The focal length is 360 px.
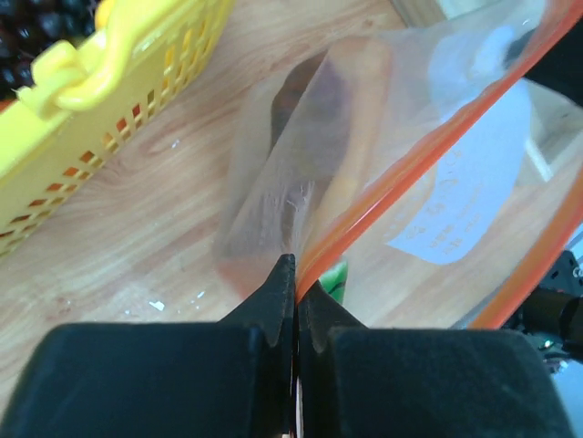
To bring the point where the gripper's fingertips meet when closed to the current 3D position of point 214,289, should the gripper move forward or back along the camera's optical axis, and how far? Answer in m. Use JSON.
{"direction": "forward", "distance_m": 0.214}

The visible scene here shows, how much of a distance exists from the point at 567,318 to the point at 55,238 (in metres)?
0.555

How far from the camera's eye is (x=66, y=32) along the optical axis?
0.290 metres

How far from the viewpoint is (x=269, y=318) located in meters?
0.084

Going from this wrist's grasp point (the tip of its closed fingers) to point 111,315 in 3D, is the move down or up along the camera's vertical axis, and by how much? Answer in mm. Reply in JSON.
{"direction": "down", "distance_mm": 70}

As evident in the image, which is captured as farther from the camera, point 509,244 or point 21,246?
point 509,244

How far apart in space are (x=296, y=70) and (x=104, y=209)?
24.1 cm

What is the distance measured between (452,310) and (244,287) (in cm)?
26.7

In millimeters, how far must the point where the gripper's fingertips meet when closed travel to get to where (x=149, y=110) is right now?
217

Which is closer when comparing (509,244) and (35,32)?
(35,32)

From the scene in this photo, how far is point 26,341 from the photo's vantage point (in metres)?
0.317

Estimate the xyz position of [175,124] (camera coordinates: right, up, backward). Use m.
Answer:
(-0.120, 0.096, -0.350)

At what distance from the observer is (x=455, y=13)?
376 millimetres

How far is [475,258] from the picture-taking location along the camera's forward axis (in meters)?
0.455

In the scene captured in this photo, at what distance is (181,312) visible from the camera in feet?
1.164

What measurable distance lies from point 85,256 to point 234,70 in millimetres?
233

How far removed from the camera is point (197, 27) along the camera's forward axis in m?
0.212

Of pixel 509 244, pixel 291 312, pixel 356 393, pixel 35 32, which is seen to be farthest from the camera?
pixel 509 244

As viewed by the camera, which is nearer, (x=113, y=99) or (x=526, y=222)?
(x=113, y=99)

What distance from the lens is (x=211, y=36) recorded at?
263 millimetres

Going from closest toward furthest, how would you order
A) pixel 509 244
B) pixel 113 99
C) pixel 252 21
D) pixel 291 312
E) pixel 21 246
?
pixel 291 312 → pixel 113 99 → pixel 21 246 → pixel 252 21 → pixel 509 244

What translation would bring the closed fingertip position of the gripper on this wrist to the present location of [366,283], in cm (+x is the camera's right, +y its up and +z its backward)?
(8.1, -5.2, -26.2)

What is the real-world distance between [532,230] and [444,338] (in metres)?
0.544

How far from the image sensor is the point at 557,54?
0.137 metres

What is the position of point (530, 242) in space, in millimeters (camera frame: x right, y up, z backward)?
(319, -27, -481)

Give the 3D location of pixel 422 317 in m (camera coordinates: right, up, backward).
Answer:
(0.153, -0.116, -0.434)

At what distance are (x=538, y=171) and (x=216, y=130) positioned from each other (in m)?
0.373
